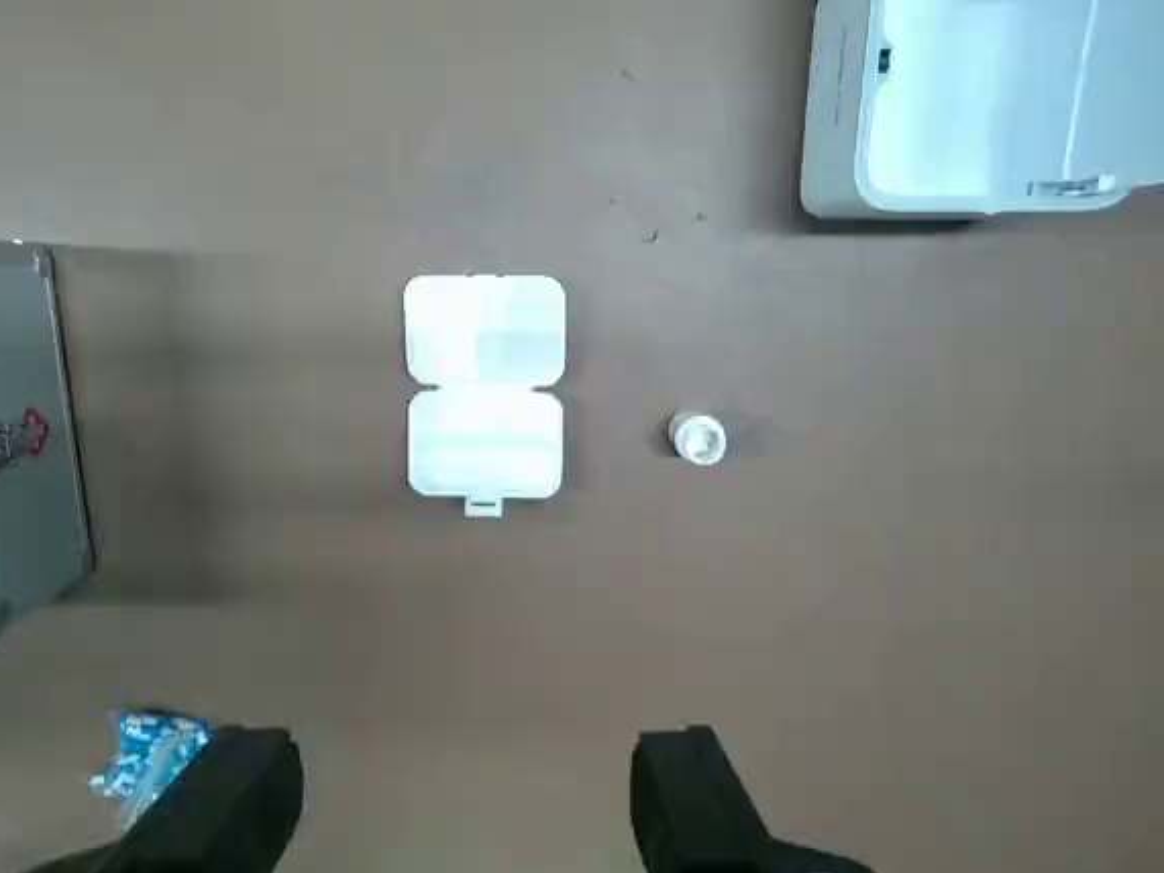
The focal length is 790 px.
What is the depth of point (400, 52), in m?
0.511
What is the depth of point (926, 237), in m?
0.534
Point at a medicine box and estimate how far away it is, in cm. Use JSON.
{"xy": [486, 388], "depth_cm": 55.6}
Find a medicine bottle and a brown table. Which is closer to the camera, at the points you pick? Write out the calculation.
Medicine bottle: pixel (698, 439), depth ≈ 53.5 cm
Brown table: pixel (533, 612), depth ≈ 61.7 cm
Depths: 53.5 < 61.7
Closer: medicine bottle
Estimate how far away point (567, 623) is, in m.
0.619
